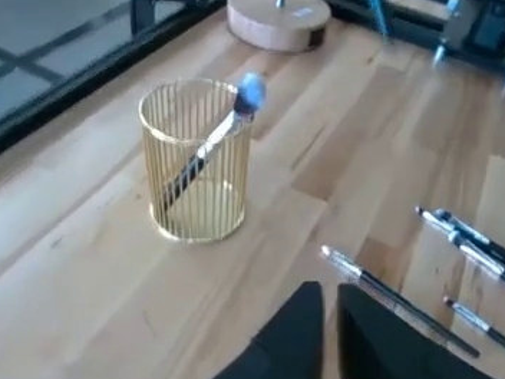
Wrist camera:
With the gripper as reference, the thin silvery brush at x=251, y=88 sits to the left.
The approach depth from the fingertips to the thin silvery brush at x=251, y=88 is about 23.5 cm.
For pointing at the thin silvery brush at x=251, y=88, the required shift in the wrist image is up.
